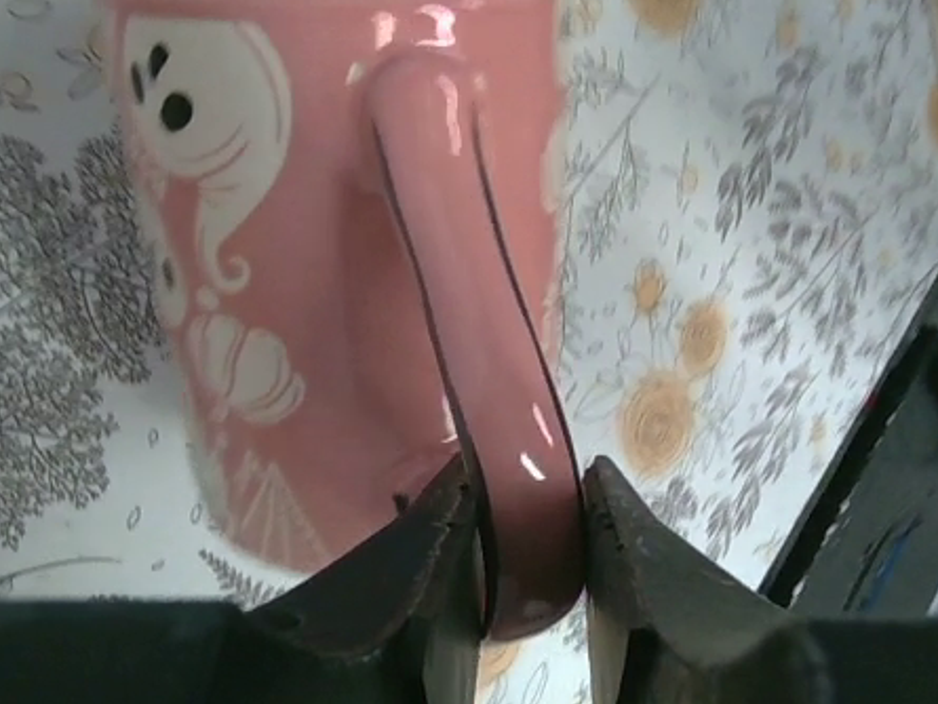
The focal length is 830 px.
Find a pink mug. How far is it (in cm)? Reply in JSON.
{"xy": [340, 100], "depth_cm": 12.0}
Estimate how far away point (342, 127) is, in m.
0.122
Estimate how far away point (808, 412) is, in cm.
39.0
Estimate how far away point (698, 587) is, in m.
0.085
